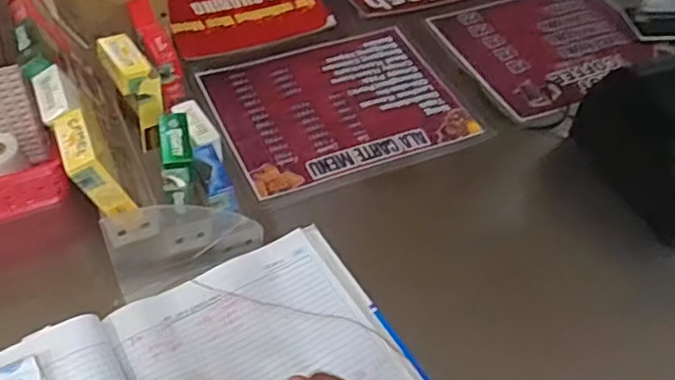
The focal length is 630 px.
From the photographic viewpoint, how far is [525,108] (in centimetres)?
78.6

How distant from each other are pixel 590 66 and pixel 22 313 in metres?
0.73

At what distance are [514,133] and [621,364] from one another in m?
0.27

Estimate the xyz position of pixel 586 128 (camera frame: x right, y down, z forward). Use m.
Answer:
(0.267, -0.065, 0.707)

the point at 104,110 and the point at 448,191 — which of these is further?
the point at 448,191

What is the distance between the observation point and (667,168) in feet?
2.11

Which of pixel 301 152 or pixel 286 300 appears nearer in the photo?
pixel 286 300

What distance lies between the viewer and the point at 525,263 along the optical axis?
0.65m

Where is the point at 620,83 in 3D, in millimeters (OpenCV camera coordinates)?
(284, -106, 664)

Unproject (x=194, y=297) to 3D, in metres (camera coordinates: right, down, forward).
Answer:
(-0.127, 0.095, 0.540)

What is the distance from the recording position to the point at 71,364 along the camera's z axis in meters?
0.47

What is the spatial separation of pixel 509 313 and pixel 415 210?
0.460 feet

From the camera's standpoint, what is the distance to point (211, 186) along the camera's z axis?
51.6 cm

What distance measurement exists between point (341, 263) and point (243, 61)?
1.035 ft

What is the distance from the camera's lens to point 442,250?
0.66m

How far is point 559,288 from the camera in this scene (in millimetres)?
639

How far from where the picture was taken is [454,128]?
2.418 ft

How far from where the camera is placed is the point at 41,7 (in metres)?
0.57

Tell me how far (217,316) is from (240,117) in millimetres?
259

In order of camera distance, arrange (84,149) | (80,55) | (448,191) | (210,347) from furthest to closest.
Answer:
(448,191)
(80,55)
(210,347)
(84,149)

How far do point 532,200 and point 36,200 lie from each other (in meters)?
0.51

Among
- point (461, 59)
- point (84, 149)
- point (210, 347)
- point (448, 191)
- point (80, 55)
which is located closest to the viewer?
point (84, 149)

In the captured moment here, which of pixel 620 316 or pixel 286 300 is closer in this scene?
pixel 286 300
